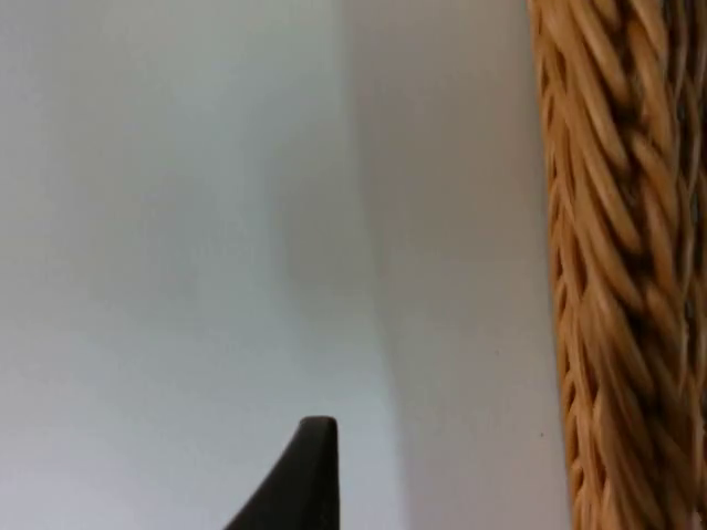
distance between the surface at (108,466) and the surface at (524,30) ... 15 cm
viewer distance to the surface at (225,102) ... 16 cm
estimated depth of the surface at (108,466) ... 16 cm
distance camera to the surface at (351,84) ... 16 cm
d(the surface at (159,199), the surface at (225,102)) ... 3 cm
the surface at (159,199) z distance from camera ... 16 cm
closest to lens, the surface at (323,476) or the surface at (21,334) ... the surface at (323,476)
